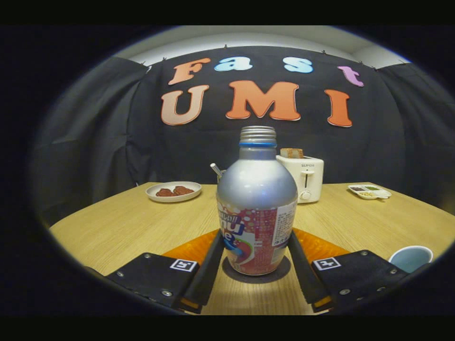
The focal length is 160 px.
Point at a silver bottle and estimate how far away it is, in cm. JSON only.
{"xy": [256, 186], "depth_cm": 10.2}
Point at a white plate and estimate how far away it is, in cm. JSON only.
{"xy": [193, 186], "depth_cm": 56.7}
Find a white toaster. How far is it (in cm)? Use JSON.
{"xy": [304, 168], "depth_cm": 41.7}
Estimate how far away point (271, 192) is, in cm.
10.2
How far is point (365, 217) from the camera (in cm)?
31.6
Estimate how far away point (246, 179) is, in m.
0.105
